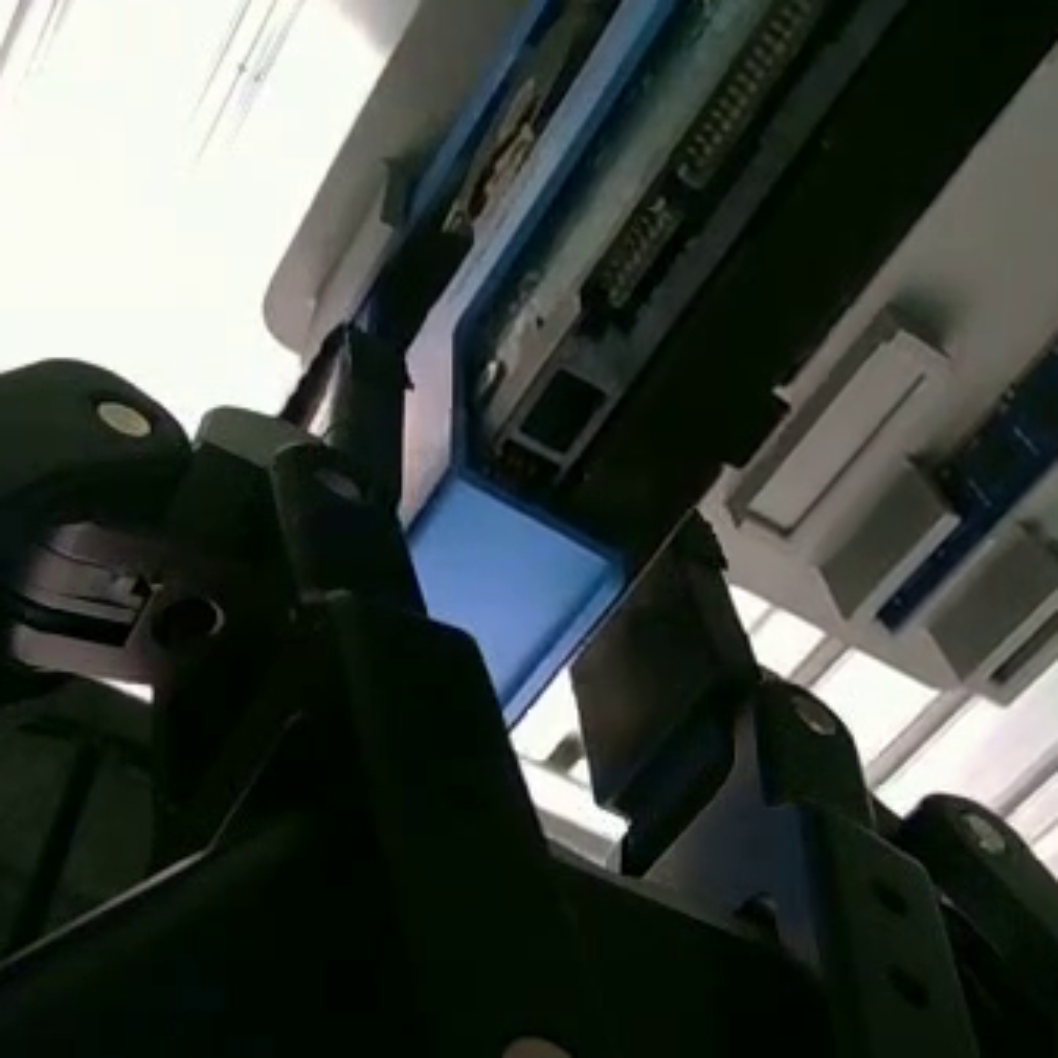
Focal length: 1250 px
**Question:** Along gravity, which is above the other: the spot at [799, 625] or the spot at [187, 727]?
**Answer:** spot at [187, 727]

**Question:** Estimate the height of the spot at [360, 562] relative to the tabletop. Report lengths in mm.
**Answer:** 183

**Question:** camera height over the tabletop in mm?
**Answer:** 271

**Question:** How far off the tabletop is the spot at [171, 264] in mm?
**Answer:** 0

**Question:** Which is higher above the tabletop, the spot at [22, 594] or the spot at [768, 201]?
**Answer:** spot at [22, 594]

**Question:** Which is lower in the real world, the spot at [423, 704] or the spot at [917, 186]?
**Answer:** spot at [917, 186]

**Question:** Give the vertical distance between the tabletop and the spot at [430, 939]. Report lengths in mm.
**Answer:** 224

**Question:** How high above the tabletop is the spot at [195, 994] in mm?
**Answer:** 225

